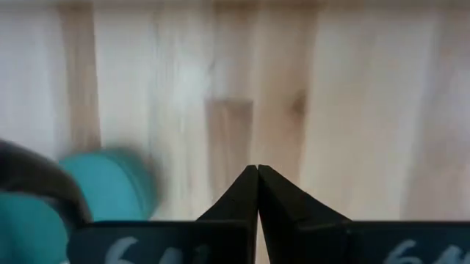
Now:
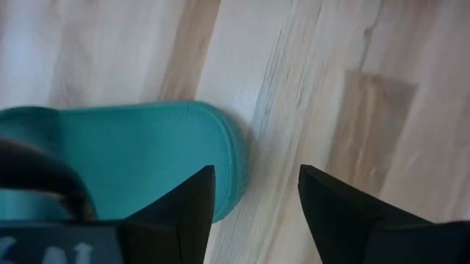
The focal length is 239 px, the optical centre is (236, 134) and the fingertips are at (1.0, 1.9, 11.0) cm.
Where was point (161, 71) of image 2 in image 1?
[66, 124]
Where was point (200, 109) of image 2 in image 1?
[108, 161]
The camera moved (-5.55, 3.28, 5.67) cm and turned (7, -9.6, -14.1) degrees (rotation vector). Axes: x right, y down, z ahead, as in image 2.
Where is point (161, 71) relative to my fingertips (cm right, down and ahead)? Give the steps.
In image 1: (66, 124)
Lens distortion: small
Corrected for the turn = (66, 124) rotated by (-7, 9.6, 14.1) degrees = (124, 120)
Shift in y = 120 - 71 = 49 px
Pixels from centre = 120 - 134 = -14 px
Depth = (focal length * move down - pixels from centre * move ahead) / shift = (239 * 3.28 - (-14) * 5.67) / 49 = (783.92 - (-79.38)) / 49 = 863.3 / 49 = 17.6 cm
Right of the camera = (x - centre x) * depth / focal length = (161 - 236) * 17.6 / 239 = -5.5 cm
Down from the camera = (y - centre y) * depth / focal length = (71 - 134) * 17.6 / 239 = -4.6 cm
From the fingertips = (right, down, depth) - fingertips = (-5.5, -4.6, 17.6) - (1.0, 1.9, 11.0) = (-6.5, -6.5, 6.6) cm
Would closing now pinch that exact spot? no
